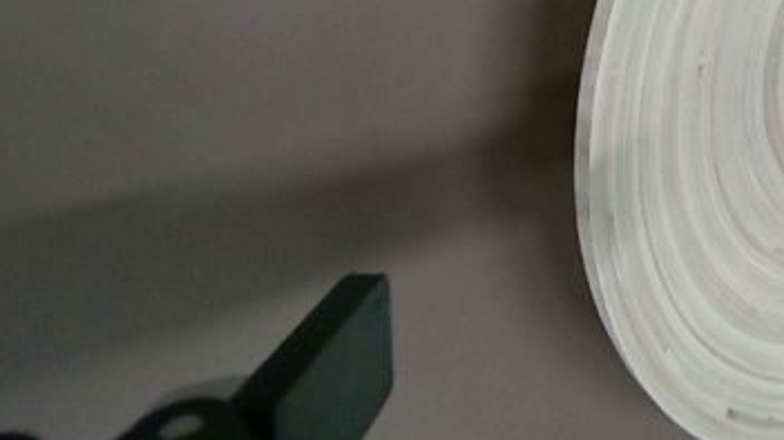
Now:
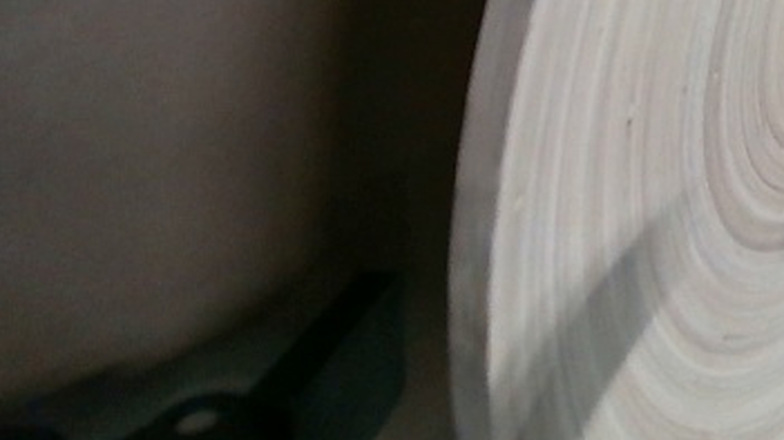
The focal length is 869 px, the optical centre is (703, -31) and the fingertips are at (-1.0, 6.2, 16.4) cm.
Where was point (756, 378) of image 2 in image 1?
out of view
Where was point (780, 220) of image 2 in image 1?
out of view
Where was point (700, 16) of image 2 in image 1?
[759, 16]
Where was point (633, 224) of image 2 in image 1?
[701, 133]
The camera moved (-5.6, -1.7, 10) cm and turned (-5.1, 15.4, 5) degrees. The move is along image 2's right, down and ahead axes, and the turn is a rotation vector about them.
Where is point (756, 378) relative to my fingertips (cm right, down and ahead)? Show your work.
Same point in image 1: out of view, so can't triangulate
Estimated depth ≈ 22.9 cm
Right of the camera = (x − centre x) × depth / focal length = (756 − 703) × 22.9 / 869 = 1.4 cm
Down from the camera = (y − centre y) × depth / focal length = (378 − (-31)) × 22.9 / 869 = 10.8 cm
Offset = (right, down, depth) − fingertips = (1.4, 10.8, 22.9) − (-1.0, 6.2, 16.4) = (2.4, 4.6, 6.5) cm
If I closed now, would that point be between the fingertips? no
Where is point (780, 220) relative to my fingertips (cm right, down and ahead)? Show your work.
Same point in image 1: out of view, so can't triangulate
Estimated depth ≈ 23.3 cm
Right of the camera = (x − centre x) × depth / focal length = (780 − 703) × 23.3 / 869 = 2.1 cm
Down from the camera = (y − centre y) × depth / focal length = (220 − (-31)) × 23.3 / 869 = 6.7 cm
Offset = (right, down, depth) − fingertips = (2.1, 6.7, 23.3) − (-1.0, 6.2, 16.4) = (3.1, 0.5, 6.9) cm
If I closed now, would that point be between the fingertips? no
